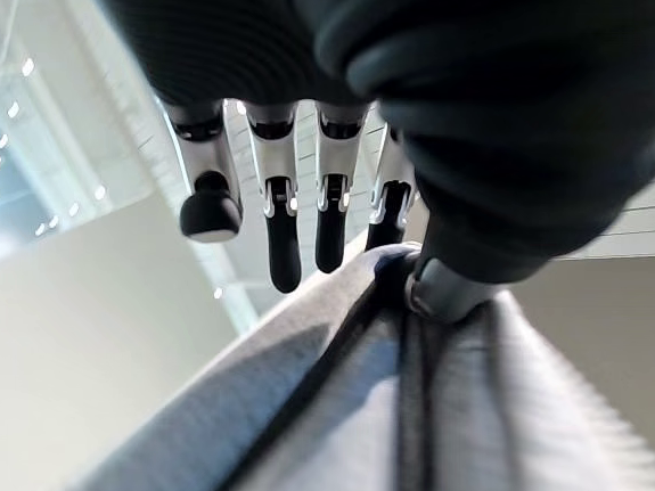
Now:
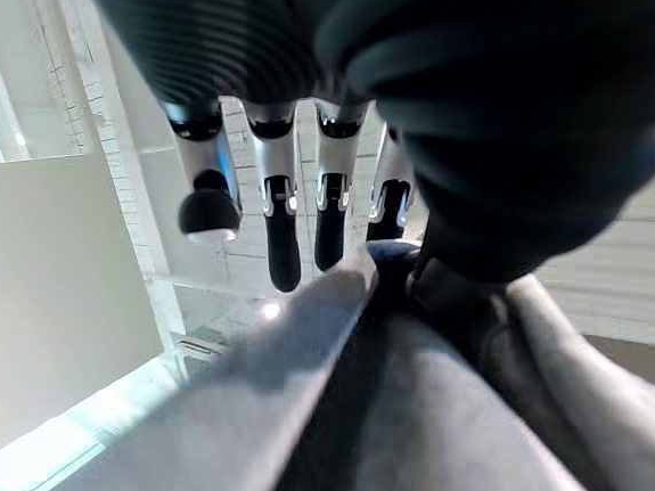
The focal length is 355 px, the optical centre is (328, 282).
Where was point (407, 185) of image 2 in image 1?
on the gripper
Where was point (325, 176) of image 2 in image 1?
on the gripper
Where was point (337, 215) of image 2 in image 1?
on the gripper
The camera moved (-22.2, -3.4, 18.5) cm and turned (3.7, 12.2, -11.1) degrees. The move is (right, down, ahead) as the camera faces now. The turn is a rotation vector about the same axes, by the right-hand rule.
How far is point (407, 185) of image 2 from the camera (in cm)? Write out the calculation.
In image 1: it moves with the camera, so can't triangulate
Depth ≈ 15.3 cm
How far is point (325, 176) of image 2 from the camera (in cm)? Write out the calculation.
In image 1: it moves with the camera, so can't triangulate
Depth ≈ 16.2 cm
